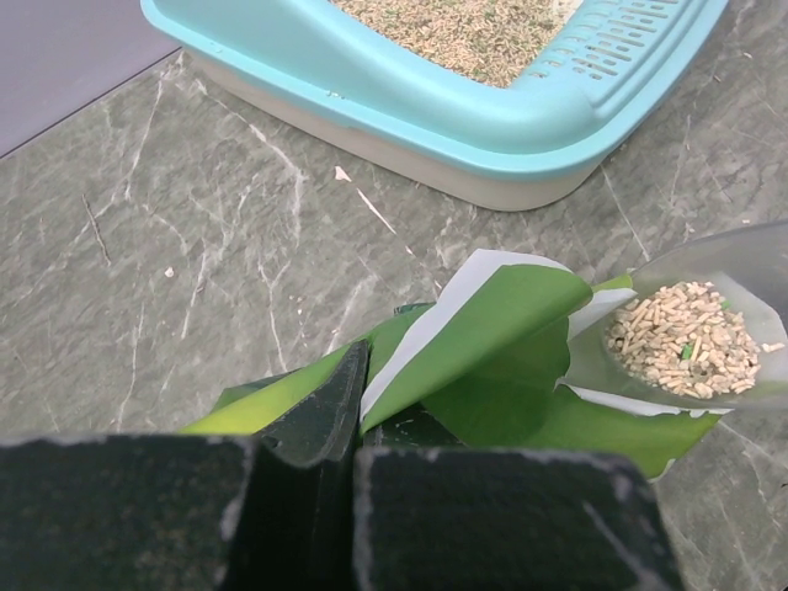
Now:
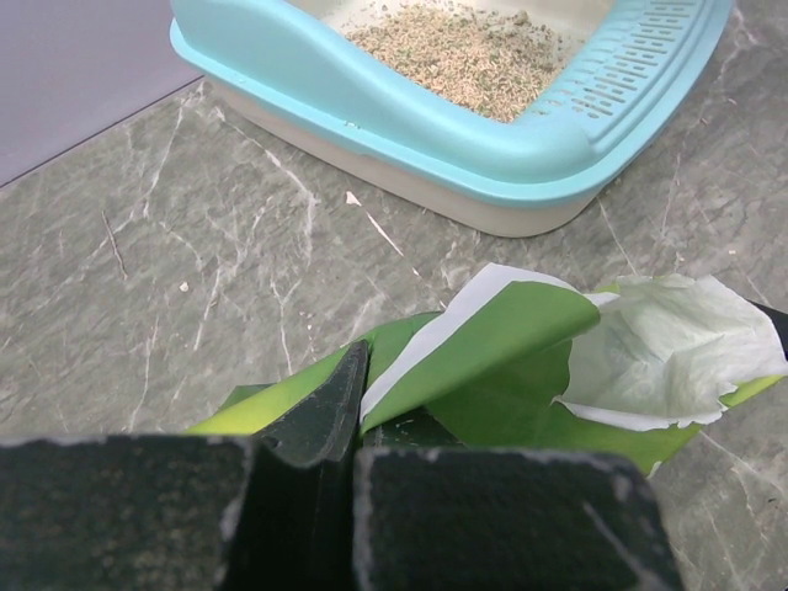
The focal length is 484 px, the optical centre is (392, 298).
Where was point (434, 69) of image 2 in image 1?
[425, 31]
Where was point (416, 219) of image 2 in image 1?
[409, 194]
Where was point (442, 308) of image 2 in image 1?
[436, 293]
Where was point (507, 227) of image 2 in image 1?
[505, 200]
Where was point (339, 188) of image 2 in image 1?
[327, 164]
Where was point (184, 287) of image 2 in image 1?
[169, 273]
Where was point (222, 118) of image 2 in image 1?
[203, 91]
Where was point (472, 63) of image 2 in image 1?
[465, 22]
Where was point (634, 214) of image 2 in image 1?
[641, 183]
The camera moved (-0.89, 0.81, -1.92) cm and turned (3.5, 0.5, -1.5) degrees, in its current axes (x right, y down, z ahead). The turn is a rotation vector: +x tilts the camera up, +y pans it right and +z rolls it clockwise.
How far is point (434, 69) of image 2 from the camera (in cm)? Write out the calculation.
In image 1: (425, 31)
Lens distortion: small
With the camera's turn undone = (425, 31) rotated by (-3.5, -0.5, 1.5) degrees = (426, 69)
Disparity in x = 426 - 434 = -8 px, too small to triangulate
Depth by eye ≈ 50.8 cm
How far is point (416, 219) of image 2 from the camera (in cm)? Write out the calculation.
In image 1: (409, 194)
Lens distortion: small
With the camera's turn undone = (409, 194) rotated by (-3.5, -0.5, 1.5) degrees = (407, 225)
Disparity in x = 407 - 416 = -9 px, too small to triangulate
Depth by eye ≈ 44.0 cm
